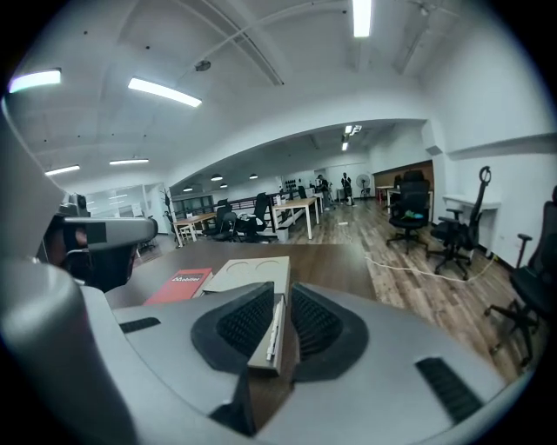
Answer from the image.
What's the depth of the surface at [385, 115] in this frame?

147 centimetres

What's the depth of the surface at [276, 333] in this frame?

20 centimetres

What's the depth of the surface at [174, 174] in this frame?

383 centimetres

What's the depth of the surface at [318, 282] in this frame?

36 centimetres

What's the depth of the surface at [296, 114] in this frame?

204 centimetres

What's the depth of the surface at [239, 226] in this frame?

241 centimetres

